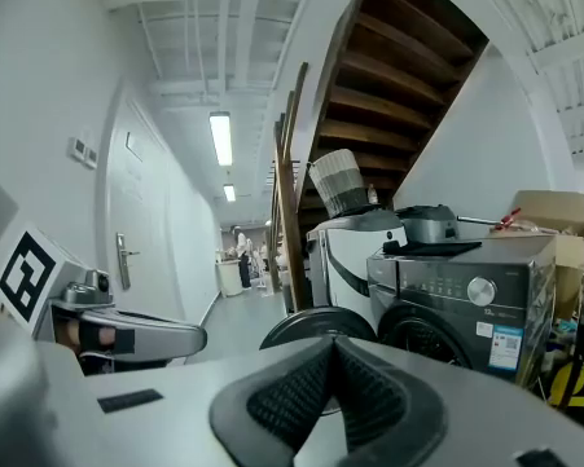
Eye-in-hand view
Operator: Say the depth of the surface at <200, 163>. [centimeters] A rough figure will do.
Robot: 328
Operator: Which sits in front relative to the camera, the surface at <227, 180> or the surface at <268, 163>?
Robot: surface at <268, 163>
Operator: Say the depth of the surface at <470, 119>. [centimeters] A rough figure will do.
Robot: 115
